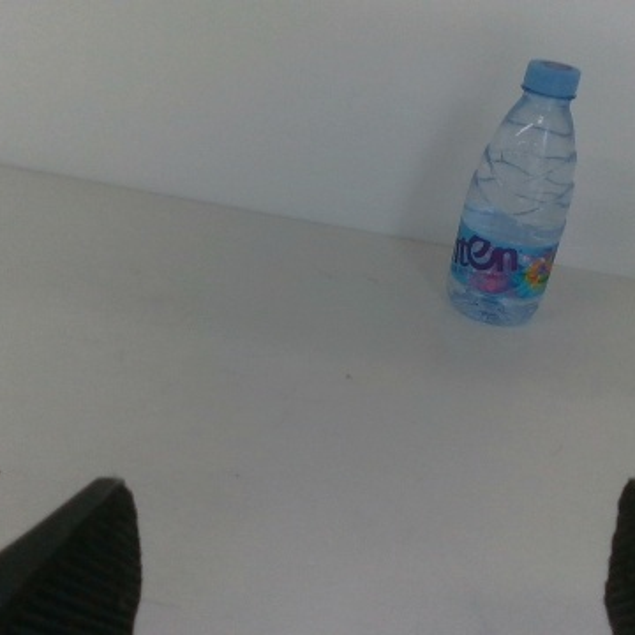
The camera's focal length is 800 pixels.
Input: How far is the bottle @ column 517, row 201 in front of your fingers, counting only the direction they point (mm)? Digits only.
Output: 393
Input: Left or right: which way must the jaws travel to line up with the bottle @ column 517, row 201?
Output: right
